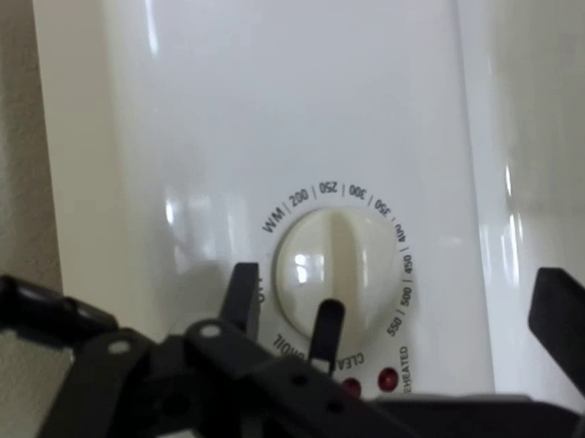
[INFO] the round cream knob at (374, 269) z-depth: 0.189 metres.
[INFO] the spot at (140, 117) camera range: 0.161 metres.
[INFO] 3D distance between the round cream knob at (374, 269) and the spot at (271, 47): 0.089 metres.
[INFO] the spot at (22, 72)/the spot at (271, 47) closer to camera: The spot at (271, 47).
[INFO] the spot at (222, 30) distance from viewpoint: 0.173 metres.
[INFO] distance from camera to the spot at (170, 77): 0.165 metres.
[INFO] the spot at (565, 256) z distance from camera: 0.319 metres.
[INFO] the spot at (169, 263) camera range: 0.161 metres.
